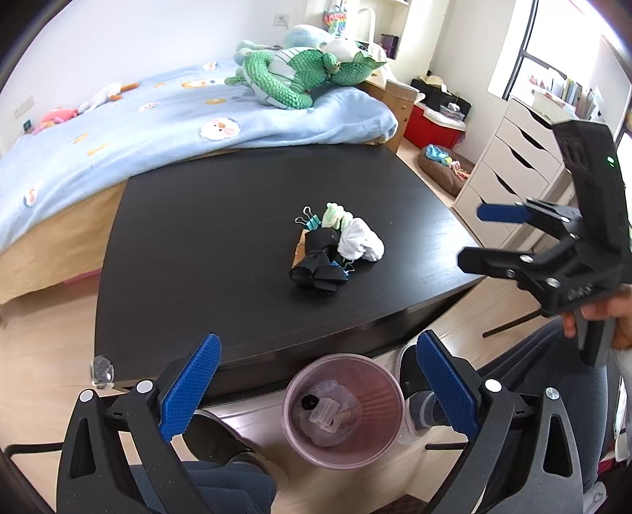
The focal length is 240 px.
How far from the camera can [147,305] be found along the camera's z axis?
8.88 inches

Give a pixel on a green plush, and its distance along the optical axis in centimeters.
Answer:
(300, 74), 45.0 centimeters

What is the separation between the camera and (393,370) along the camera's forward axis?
1.965 feet

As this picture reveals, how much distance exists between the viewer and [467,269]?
140mm

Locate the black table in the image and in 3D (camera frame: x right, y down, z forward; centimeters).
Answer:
[205,245], at (-14.4, -2.9, 28.5)

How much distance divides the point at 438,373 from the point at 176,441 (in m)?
0.644

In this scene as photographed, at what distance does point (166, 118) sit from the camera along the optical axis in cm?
47.1

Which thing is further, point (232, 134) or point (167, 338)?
point (232, 134)

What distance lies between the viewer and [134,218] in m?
0.295

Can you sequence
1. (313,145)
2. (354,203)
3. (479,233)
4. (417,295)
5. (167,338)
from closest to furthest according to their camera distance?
(167,338)
(417,295)
(354,203)
(313,145)
(479,233)

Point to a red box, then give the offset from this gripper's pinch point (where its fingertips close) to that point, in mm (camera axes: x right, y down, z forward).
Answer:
(431, 127), offset (739, -961, 1152)

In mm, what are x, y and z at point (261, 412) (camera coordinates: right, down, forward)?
(-138, 345, 499)

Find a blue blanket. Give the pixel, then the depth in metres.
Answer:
(166, 119), 0.466 metres

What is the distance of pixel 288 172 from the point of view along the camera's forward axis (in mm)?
401

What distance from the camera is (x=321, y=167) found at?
1.392 feet

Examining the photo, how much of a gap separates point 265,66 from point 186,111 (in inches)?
10.45

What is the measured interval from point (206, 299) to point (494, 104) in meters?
1.877

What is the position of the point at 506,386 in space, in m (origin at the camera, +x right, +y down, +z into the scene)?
(0.254, 0.160, 0.226)

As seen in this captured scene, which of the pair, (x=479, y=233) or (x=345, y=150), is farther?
(x=479, y=233)

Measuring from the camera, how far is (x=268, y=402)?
515 millimetres

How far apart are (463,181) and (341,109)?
98.5 centimetres

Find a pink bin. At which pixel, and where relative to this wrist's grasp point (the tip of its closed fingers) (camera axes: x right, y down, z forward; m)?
(379, 382), offset (0.114, 0.183, 0.286)
